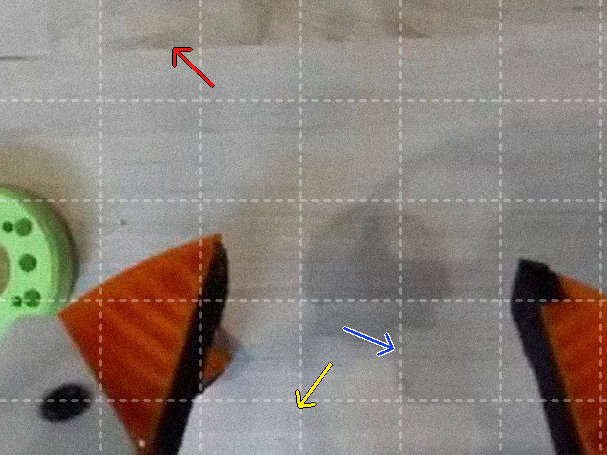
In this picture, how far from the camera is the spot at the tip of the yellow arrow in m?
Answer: 0.357
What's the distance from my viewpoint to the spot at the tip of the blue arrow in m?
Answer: 0.347
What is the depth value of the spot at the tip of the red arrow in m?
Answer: 0.367
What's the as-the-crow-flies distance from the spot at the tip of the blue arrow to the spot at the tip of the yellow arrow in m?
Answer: 0.059
